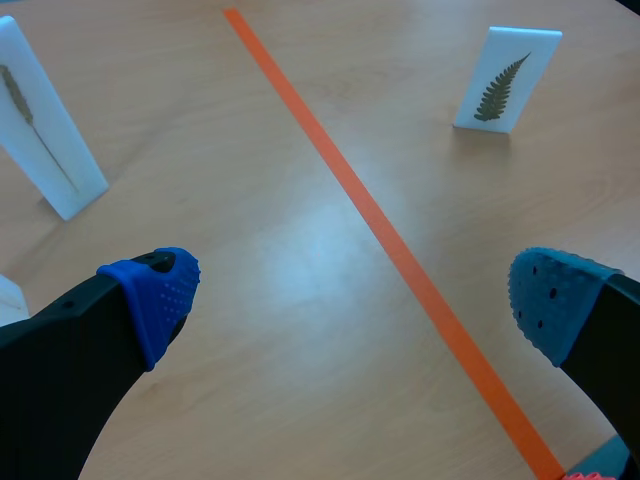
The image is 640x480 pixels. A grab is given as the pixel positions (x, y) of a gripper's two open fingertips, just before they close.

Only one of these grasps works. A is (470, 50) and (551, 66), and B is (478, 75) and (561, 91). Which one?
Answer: A

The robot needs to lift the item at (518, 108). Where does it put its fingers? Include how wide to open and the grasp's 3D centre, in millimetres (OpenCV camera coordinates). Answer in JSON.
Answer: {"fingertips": [[469, 58], [553, 63]], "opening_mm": 86, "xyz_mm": [179, -178, 371]}

